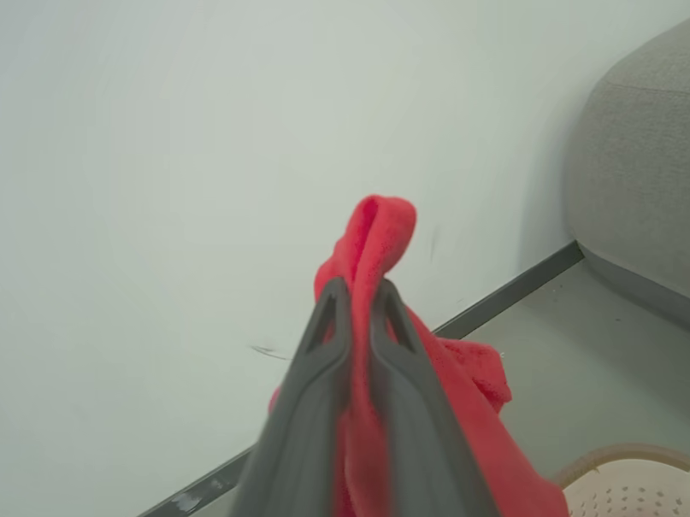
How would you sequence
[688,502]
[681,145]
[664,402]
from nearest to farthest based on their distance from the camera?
[688,502] → [681,145] → [664,402]

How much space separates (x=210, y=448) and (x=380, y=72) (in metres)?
0.491

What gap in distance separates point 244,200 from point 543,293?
0.487 meters

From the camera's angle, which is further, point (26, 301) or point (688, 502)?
point (26, 301)

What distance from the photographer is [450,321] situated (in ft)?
2.021

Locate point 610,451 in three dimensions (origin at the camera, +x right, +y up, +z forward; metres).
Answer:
(0.203, -0.149, 0.315)

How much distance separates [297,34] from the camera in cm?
36.8

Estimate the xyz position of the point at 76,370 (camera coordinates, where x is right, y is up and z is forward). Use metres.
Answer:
(-0.268, -0.112, 0.433)

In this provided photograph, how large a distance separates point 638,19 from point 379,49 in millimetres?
376

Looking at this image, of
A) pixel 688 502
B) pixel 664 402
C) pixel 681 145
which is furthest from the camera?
pixel 664 402

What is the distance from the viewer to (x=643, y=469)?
1.013ft

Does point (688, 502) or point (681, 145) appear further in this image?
point (681, 145)

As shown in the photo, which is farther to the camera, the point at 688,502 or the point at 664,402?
the point at 664,402

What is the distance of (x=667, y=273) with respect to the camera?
440 mm

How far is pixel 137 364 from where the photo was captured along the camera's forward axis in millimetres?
456

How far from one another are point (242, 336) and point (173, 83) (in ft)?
0.905

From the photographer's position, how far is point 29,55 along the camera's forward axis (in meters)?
0.308

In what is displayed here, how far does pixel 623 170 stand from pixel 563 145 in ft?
0.437

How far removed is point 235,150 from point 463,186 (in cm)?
27.9

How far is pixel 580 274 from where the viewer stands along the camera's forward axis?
2.143 feet

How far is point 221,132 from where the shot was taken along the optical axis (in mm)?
384

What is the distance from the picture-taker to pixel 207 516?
56.1 centimetres

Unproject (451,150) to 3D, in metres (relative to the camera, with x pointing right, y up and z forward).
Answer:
(0.126, 0.127, 0.484)
